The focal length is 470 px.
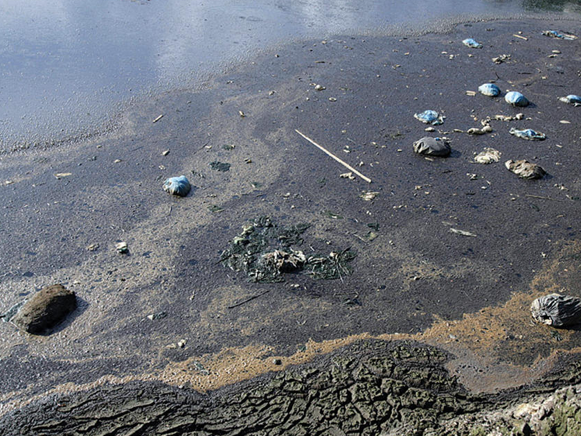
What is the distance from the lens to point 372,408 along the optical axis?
2.64m

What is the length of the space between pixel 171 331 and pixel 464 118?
4.51 meters

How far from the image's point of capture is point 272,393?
2.77 meters

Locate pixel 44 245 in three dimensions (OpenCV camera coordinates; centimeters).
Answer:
(-197, 22, 382)

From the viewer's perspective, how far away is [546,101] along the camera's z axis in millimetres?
6349

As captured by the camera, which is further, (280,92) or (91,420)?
(280,92)

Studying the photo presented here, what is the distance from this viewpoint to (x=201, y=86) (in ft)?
21.3

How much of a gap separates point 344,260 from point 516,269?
1.39 m

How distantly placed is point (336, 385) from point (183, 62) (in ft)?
19.0

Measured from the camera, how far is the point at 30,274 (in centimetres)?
356

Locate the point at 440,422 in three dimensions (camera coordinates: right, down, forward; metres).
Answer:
(0.83, 1.13, 2.57)

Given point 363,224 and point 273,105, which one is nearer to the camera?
point 363,224

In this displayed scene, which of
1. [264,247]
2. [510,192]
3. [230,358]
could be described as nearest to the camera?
[230,358]

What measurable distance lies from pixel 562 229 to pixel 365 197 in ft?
5.85

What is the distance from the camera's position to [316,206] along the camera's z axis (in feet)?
14.3

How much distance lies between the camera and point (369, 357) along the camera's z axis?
2990 millimetres

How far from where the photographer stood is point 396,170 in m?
4.88

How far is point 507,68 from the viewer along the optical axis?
23.9ft

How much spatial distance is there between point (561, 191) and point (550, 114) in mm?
1908

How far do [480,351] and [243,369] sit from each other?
1570mm

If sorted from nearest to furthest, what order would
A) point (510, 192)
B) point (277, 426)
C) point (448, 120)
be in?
point (277, 426)
point (510, 192)
point (448, 120)

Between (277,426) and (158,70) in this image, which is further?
(158,70)

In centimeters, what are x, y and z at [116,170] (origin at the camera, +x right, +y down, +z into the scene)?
(-175, -48, 477)
